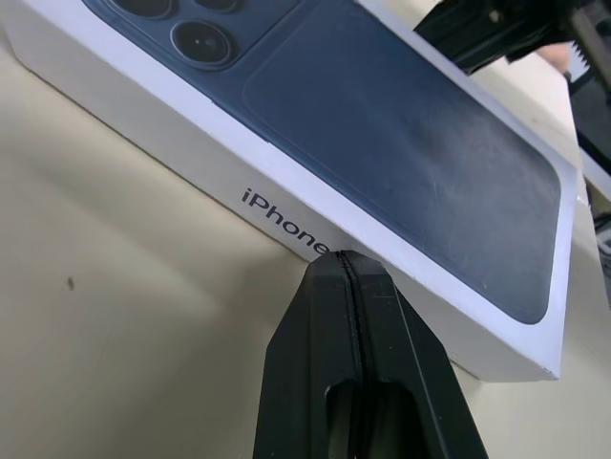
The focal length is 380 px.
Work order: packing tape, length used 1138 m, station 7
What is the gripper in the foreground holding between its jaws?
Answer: Nothing; its jaws look closed
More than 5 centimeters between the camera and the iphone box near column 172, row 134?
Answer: yes
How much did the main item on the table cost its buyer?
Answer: The photo can't tell me what it cost.
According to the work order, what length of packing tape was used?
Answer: 1138 m
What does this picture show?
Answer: A white iPhone box with a dark blue phone pictured on it lies on a pale surface, with a black gripper in front of it and another dark mechanical part at the upper right.
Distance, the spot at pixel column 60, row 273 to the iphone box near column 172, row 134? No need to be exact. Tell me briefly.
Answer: Roughly 4 centimeters in a straight line.
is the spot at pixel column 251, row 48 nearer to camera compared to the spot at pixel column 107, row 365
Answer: no
